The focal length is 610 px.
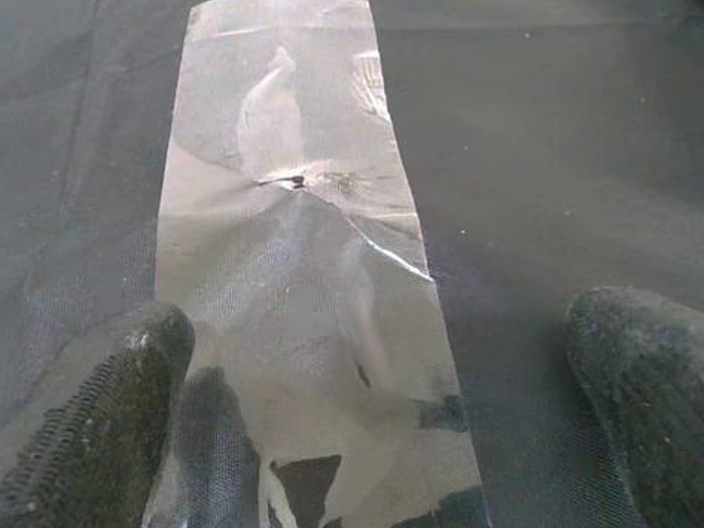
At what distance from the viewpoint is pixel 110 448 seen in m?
0.071

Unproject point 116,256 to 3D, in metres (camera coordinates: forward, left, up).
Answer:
(0.129, 0.051, 0.002)

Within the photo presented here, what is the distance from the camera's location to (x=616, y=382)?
0.086 metres

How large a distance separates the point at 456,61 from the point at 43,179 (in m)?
0.112

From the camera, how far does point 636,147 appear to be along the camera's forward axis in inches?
5.66

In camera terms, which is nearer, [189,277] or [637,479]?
[637,479]

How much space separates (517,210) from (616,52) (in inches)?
2.58

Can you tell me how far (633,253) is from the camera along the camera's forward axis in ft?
0.418

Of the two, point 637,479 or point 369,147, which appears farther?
point 369,147

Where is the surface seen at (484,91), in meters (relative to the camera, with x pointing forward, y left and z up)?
(0.158, -0.035, 0.046)

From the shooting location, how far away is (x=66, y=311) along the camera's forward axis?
0.401ft

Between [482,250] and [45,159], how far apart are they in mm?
110

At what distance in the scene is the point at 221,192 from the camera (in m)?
0.133

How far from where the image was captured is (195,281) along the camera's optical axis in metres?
0.121

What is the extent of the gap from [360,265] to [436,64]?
0.075 meters

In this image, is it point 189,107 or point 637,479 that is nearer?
point 637,479

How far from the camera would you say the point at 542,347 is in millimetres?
114

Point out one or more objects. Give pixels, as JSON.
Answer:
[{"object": "flat clear plastic bag", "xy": [293, 225]}]
